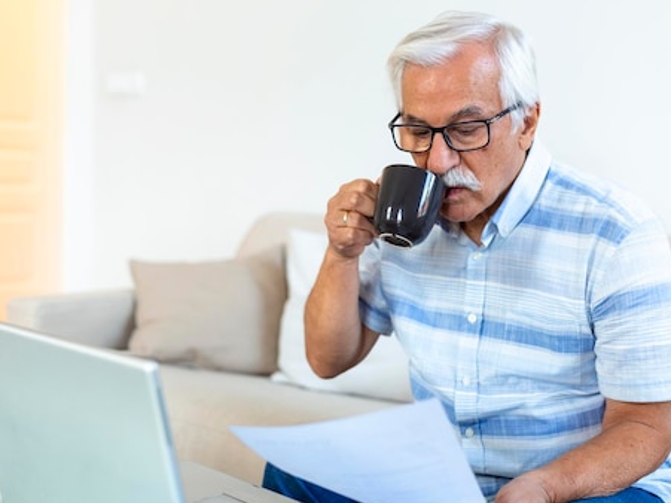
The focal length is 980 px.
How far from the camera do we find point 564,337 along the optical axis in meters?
1.33

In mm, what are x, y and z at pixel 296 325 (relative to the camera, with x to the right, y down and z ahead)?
(-97, 184, 2430)

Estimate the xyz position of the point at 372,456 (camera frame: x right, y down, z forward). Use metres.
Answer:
(0.04, 0.20, 0.93)

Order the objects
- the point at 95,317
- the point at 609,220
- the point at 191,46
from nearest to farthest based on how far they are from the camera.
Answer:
the point at 609,220 < the point at 95,317 < the point at 191,46

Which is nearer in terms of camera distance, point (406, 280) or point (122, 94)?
point (406, 280)

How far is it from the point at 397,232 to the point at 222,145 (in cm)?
209

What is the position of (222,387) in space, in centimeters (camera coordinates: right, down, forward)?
(-26, 32, 226)

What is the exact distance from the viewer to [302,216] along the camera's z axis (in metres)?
2.80

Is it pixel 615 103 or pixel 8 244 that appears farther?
pixel 8 244

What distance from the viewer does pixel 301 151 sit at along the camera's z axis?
10.0ft

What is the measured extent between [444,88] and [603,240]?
0.29 metres

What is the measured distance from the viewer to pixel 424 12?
272 centimetres

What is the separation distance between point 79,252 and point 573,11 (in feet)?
7.26

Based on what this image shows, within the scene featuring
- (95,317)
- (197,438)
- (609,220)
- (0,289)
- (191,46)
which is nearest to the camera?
(609,220)

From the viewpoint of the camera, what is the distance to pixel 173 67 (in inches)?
135

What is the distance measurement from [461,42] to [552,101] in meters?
1.22

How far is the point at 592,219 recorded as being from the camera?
1.32 m

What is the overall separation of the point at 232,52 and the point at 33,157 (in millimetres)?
2030

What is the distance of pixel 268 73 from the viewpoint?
10.3ft

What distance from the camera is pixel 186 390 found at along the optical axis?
2214mm

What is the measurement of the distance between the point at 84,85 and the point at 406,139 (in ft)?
8.62

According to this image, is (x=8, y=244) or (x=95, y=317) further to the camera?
(x=8, y=244)

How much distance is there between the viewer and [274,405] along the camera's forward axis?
2.12 meters
